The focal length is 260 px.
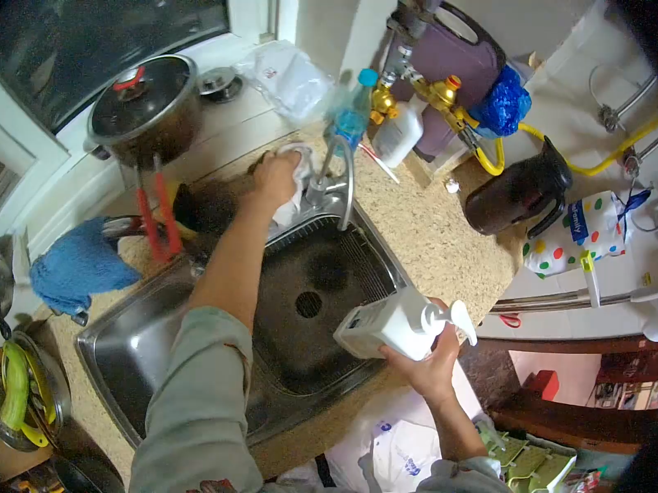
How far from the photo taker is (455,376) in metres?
1.150

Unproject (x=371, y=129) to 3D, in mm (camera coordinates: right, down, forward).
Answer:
(110, -289, 582)

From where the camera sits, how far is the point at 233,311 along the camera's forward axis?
27.8 centimetres

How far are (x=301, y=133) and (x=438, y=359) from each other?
486 mm

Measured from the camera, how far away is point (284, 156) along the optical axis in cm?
44.7

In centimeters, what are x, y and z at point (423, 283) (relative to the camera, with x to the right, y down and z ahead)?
(20.5, 7.9, 51.8)

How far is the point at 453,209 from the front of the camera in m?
0.576

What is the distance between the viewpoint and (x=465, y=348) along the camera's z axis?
1.229 meters

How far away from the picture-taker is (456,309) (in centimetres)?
24.0

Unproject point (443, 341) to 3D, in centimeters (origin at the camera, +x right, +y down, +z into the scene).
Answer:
(15.4, 12.4, 29.7)

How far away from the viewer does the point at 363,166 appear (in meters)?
0.550

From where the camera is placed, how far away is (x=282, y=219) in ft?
1.686

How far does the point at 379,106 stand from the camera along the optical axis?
1.428 ft
